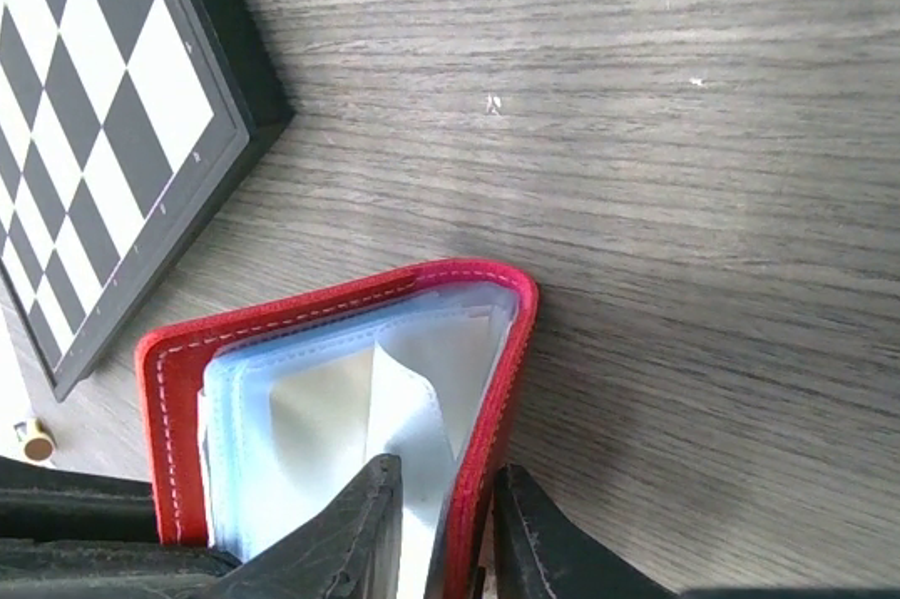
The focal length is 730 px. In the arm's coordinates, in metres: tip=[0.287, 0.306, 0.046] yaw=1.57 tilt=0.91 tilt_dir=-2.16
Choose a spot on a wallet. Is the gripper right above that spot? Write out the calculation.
Wallet: at (322, 380)
Spot straight below the gripper: (445, 473)
Offset right in the image ≈ -0.015 m
Offset up in the image ≈ 0.022 m
Image right, in the arm's axes = (cos(yaw), sin(yaw)) = (cos(1.57), sin(1.57)) = (0.001, 1.000)
Image up, in the arm's axes = (-sin(yaw), cos(yaw)) = (-1.000, 0.001)
Move = offset right × image right + offset up × image up = -0.015 × (0.001, 1.000) + 0.022 × (-1.000, 0.001) = (-0.022, -0.015) m
Target = tip + move = (0.287, 0.306) + (-0.022, -0.015) = (0.265, 0.291) m
Distance to move = √((-0.022)² + (-0.015)²) = 0.027 m
Lined up (within 0.02 m)? 0.027 ≥ 0.02, so no
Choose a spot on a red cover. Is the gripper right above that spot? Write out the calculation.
Red cover: at (178, 348)
Spot straight below the gripper: (445, 473)
Offset right in the image ≈ -0.023 m
Offset up in the image ≈ 0.032 m
Image right, in the arm's axes = (cos(yaw), sin(yaw)) = (cos(1.57), sin(1.57)) = (0.001, 1.000)
Image up, in the arm's axes = (-sin(yaw), cos(yaw)) = (-1.000, 0.001)
Move = offset right × image right + offset up × image up = -0.023 × (0.001, 1.000) + 0.032 × (-1.000, 0.001) = (-0.032, -0.023) m
Target = tip + move = (0.287, 0.306) + (-0.032, -0.023) = (0.255, 0.283) m
Distance to move = √((-0.032)² + (-0.023)²) = 0.039 m
Lined up (within 0.02 m)? 0.039 ≥ 0.02, so no
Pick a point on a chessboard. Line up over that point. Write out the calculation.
Chessboard: at (109, 109)
Spot straight below the gripper: (445, 473)
Offset right in the image ≈ -0.168 m
Offset up in the image ≈ 0.064 m
Image right, in the arm's axes = (cos(yaw), sin(yaw)) = (cos(1.57), sin(1.57)) = (0.001, 1.000)
Image up, in the arm's axes = (-sin(yaw), cos(yaw)) = (-1.000, 0.001)
Move = offset right × image right + offset up × image up = -0.168 × (0.001, 1.000) + 0.064 × (-1.000, 0.001) = (-0.064, -0.168) m
Target = tip + move = (0.287, 0.306) + (-0.064, -0.168) = (0.223, 0.138) m
Distance to move = √((-0.064)² + (-0.168)²) = 0.180 m
Lined up to begin with (within 0.02 m)? 0.180 ≥ 0.02, so no
